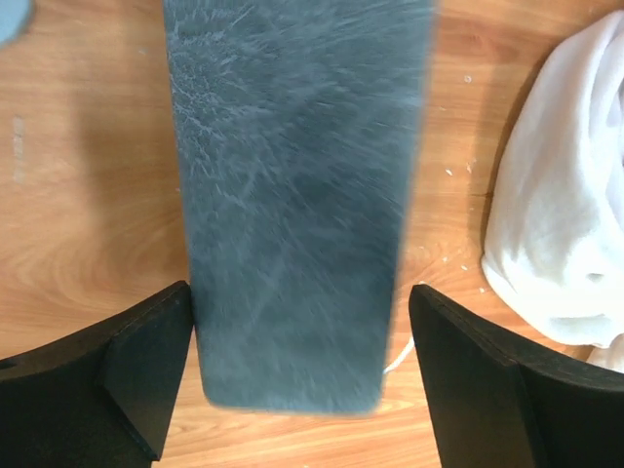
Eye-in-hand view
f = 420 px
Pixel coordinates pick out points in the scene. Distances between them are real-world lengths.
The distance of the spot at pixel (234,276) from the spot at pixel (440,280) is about 0.12 metres.
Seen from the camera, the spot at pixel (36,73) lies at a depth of 0.13 metres.
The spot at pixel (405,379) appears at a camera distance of 0.24 metres.
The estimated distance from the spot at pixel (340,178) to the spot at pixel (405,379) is 0.16 metres.
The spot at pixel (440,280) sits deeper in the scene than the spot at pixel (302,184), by 0.10 metres.
